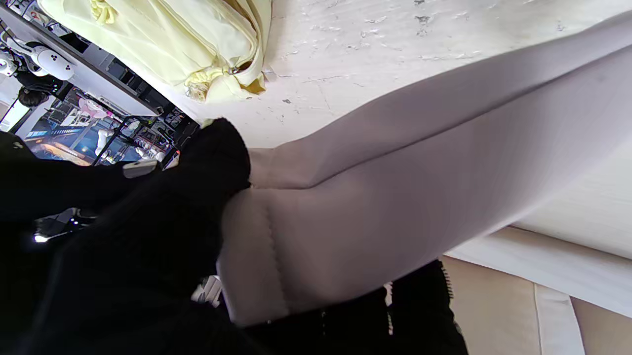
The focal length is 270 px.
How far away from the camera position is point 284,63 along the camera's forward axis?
34.8 cm

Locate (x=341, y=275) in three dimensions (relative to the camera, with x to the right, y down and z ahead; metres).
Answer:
(0.013, 0.031, 0.092)

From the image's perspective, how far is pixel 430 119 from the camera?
97 mm

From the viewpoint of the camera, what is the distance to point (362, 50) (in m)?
0.26

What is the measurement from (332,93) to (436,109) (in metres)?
0.27

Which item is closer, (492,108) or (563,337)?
(492,108)

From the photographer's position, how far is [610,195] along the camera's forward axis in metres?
0.24

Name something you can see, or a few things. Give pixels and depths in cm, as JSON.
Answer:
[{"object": "pouch", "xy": [375, 196], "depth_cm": 9.7}]

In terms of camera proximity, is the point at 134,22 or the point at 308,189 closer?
the point at 308,189

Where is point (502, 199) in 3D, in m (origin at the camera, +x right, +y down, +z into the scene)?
(0.076, 0.006, 0.101)

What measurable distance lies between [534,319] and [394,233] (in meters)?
0.34

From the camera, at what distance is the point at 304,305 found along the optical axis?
0.09 metres

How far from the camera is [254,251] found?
0.09m

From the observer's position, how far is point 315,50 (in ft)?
0.96

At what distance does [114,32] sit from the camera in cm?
35.5

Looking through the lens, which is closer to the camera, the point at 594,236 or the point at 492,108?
the point at 492,108

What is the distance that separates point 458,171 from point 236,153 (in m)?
0.08

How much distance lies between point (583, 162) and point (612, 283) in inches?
13.19
